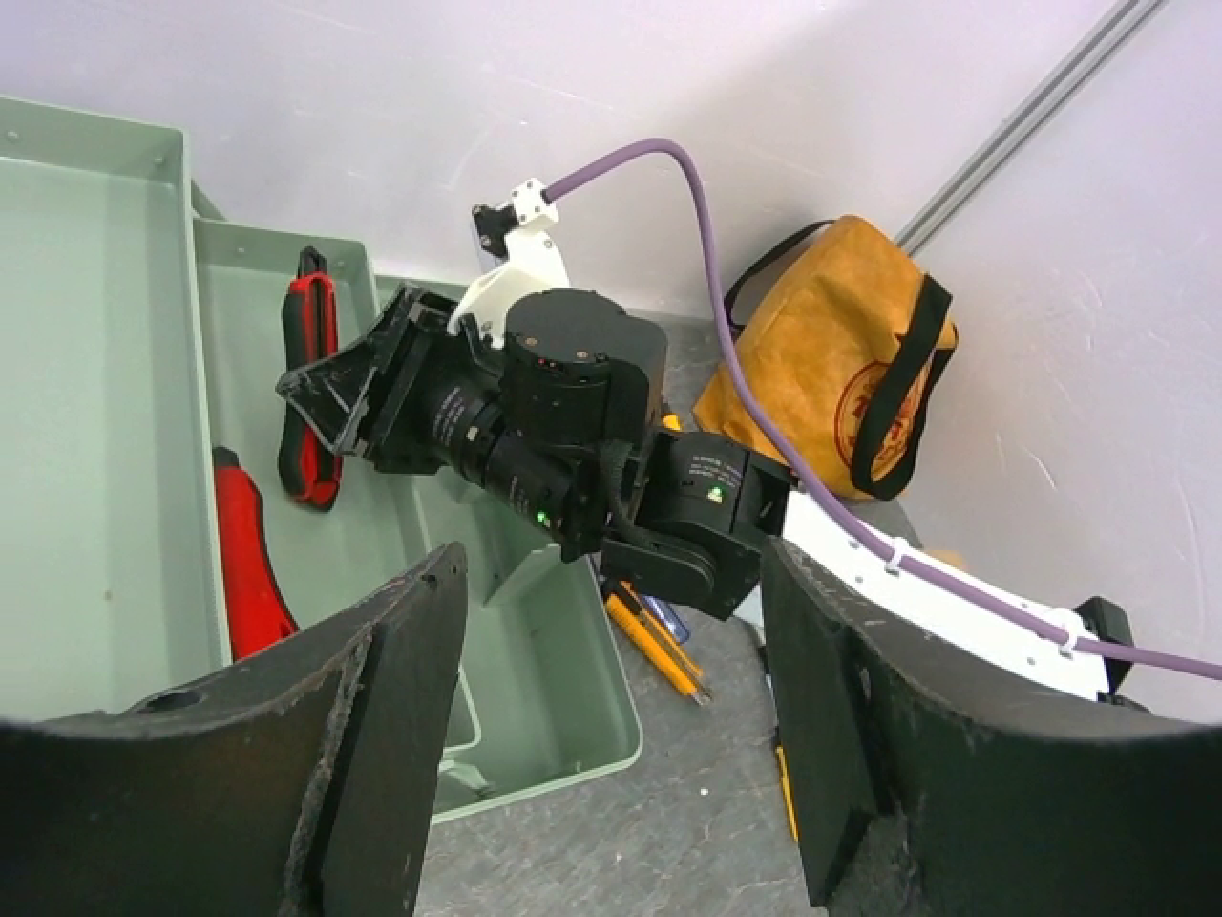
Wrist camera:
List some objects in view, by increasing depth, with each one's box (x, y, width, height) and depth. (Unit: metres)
1. red and black tool: [212, 447, 88, 214]; 0.393 m
2. green plastic toolbox: [0, 97, 642, 723]; 0.403 m
3. orange tool bag: [695, 216, 264, 283]; 0.806 m

